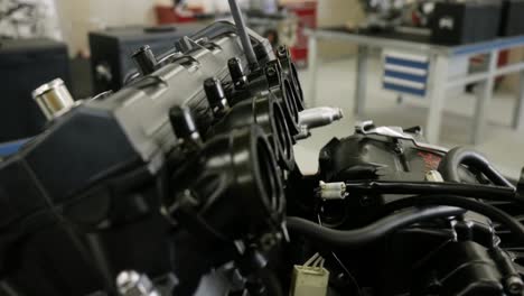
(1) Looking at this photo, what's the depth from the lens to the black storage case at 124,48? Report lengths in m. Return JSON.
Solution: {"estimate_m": 4.61}
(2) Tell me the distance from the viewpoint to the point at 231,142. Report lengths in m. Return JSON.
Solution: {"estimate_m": 2.38}
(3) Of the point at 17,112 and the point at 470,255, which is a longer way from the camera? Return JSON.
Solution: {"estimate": "point at 17,112"}
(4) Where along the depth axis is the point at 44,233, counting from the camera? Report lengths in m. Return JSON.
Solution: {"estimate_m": 2.41}
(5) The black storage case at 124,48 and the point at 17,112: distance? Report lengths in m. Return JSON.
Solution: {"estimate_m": 0.80}
